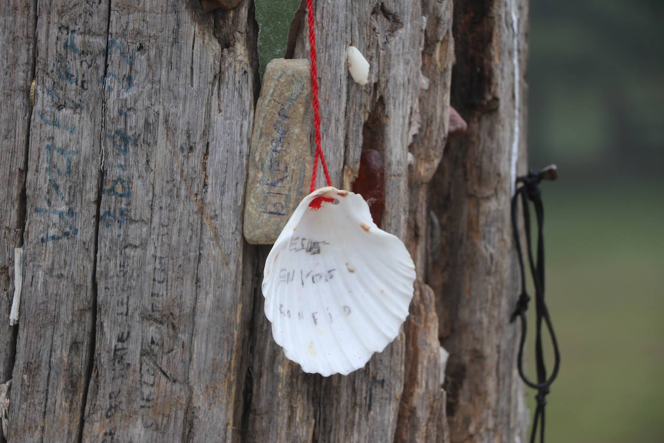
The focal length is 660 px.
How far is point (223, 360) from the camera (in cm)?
29.4
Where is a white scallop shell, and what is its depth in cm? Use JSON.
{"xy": [335, 285], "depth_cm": 30.0}
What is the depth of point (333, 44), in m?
0.30
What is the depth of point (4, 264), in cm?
28.8
